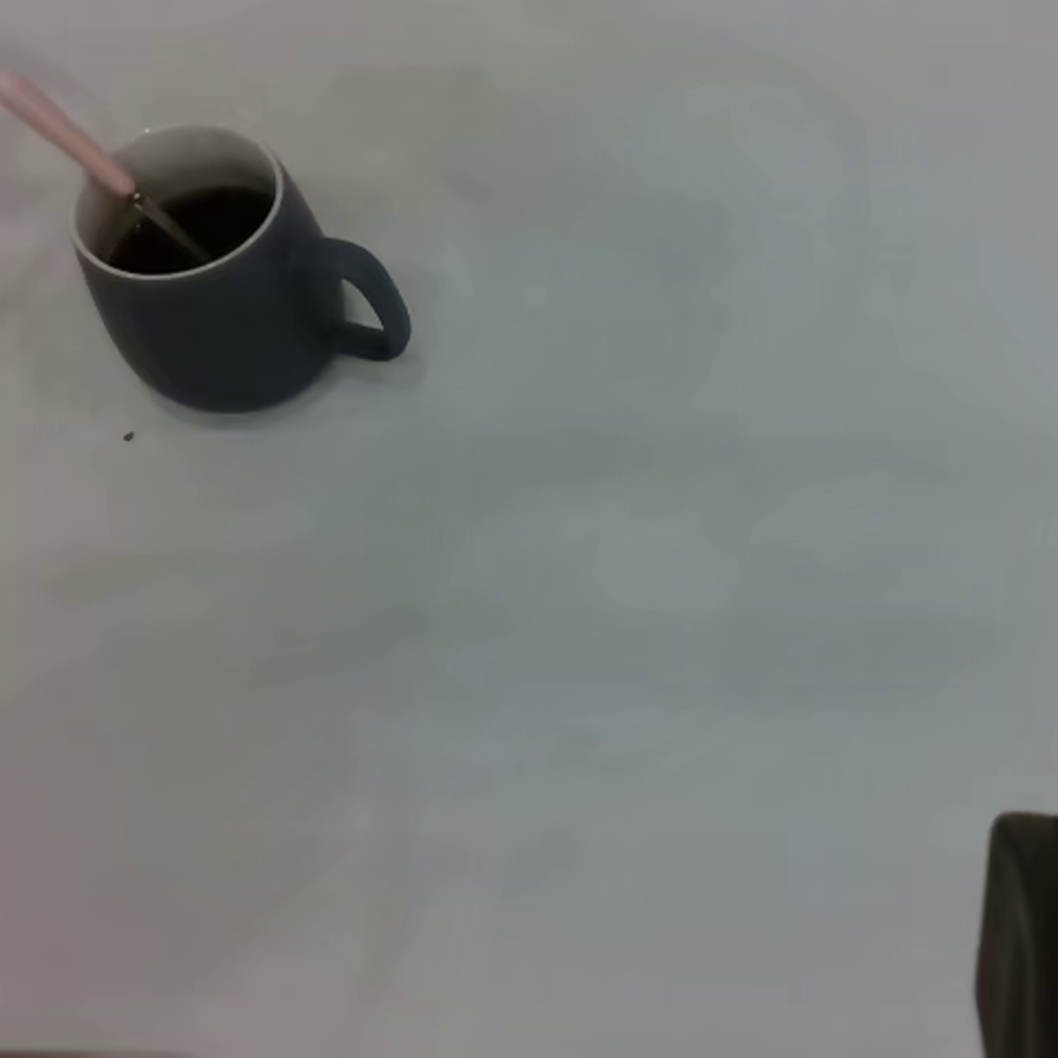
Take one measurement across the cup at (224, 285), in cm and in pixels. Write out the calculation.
Physical size ≈ 9.6 cm
Opposite edges: (137, 373), (306, 205)
Apparent size = √((306 − 137)² + (373 − 205)²) = 238 px
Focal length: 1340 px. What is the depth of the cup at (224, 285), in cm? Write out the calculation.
Depth = focal length × physical size / apparent size = 1340 × 9.6 / 238 = 54.1 cm
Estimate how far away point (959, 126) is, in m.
0.64
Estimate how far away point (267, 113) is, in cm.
64.9
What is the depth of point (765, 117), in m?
0.65
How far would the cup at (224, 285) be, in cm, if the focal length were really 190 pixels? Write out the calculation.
Depth = focal length × physical size / apparent size = 190 × 9.6 / 238 = 7.7 cm
